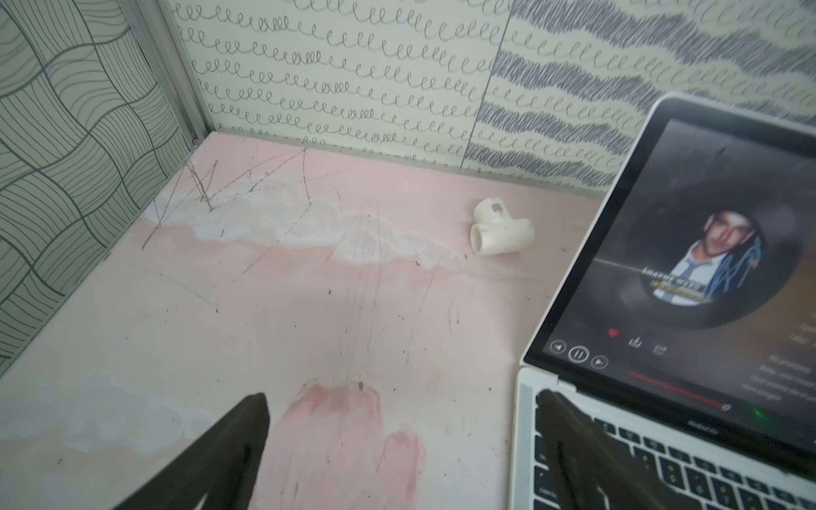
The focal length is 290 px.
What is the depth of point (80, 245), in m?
0.29
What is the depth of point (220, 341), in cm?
23.8
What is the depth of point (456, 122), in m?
0.39
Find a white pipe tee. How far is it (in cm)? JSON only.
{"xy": [498, 232], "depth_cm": 30.4}
